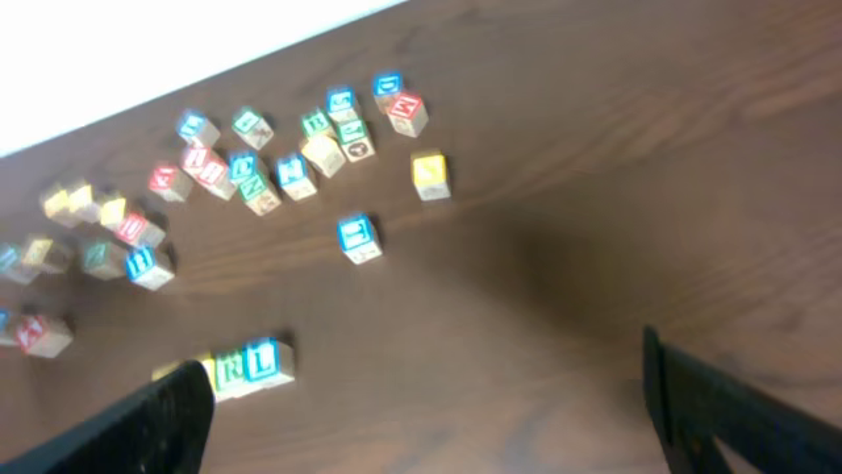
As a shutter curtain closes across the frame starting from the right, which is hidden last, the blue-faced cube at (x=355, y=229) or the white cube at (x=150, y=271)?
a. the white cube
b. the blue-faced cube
a.
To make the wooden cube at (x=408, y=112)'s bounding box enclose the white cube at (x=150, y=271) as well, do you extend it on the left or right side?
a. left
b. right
a.
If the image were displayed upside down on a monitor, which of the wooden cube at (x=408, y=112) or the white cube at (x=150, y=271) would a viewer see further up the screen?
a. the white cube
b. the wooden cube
a.
